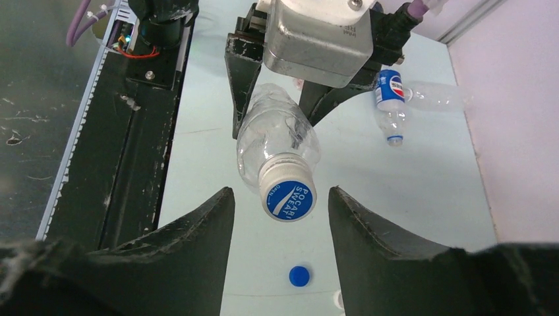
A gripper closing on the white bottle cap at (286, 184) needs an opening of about 2.7 cm.
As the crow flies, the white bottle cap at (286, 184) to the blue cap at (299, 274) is 34.4 cm.
